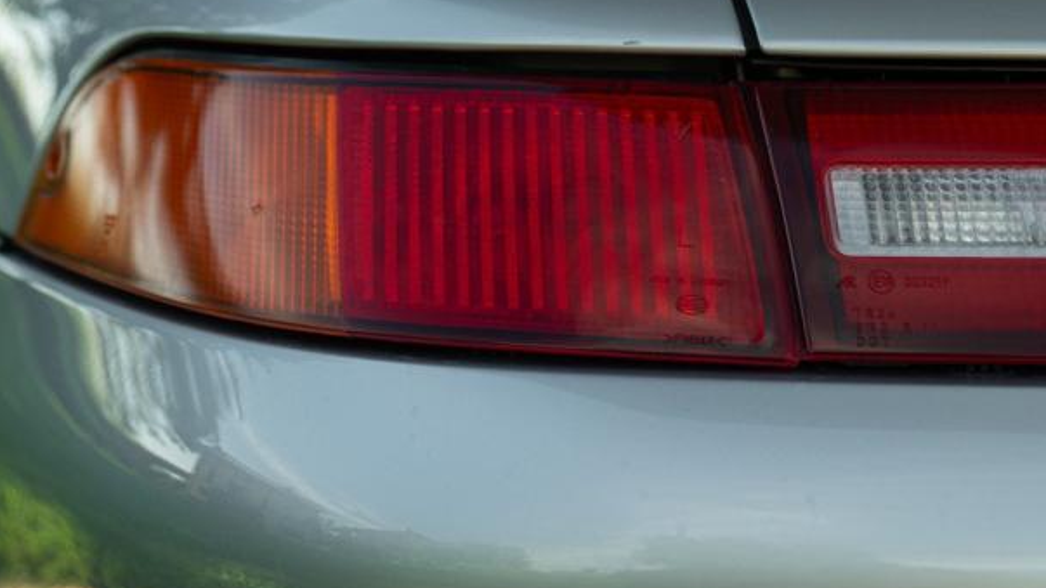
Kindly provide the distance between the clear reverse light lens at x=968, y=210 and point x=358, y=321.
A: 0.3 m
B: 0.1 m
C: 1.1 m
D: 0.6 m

A

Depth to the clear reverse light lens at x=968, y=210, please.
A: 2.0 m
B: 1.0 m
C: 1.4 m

C

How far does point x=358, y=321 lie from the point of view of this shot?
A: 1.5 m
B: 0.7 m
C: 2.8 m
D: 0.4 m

A

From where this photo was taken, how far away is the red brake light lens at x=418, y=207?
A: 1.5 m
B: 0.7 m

A

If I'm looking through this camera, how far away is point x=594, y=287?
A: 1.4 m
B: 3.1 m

A

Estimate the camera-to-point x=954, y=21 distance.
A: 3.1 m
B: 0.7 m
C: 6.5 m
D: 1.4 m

D

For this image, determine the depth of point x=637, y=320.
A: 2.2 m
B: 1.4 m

B

